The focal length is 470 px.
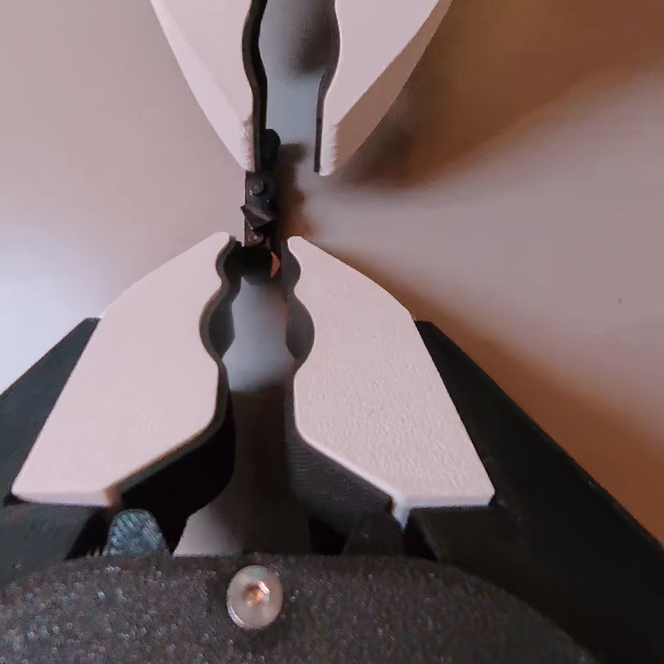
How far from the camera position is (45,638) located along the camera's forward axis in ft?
0.151

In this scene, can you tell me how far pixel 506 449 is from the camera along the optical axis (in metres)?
0.077

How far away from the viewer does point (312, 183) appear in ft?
0.484

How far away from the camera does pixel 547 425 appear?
0.140m

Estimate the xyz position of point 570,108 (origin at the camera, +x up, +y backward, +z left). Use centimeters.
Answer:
(7.1, -14.9, -7.2)

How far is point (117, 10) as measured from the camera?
15.5cm

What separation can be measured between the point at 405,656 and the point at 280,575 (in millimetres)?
14

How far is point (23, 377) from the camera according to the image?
0.244 ft

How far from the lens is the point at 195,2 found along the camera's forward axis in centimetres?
8.8

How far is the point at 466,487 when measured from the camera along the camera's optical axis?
2.80 inches

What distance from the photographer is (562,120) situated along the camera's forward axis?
149 millimetres

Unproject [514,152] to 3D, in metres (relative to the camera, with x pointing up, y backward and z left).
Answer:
(0.057, -0.148, -0.054)

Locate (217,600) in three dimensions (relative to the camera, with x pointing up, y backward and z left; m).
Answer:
(-0.027, -0.052, 0.013)
